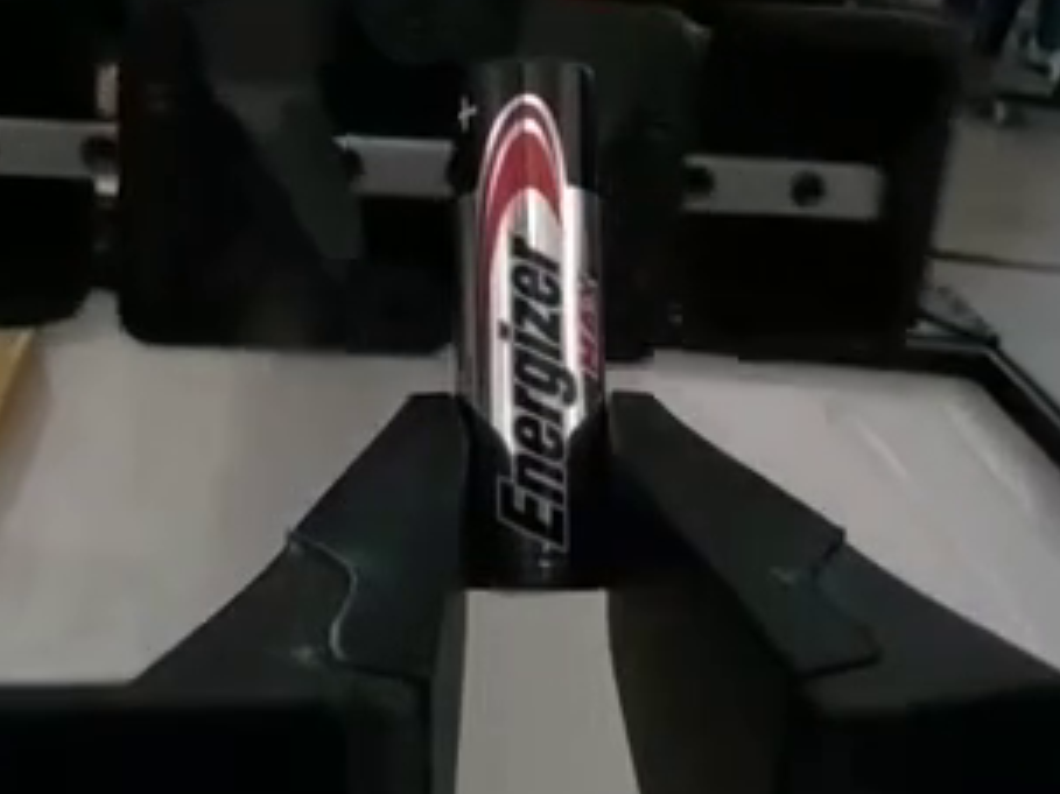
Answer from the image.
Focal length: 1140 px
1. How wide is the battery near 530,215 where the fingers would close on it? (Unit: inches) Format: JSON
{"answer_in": 0.5}
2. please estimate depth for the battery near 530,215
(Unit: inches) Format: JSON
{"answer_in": 4.3}
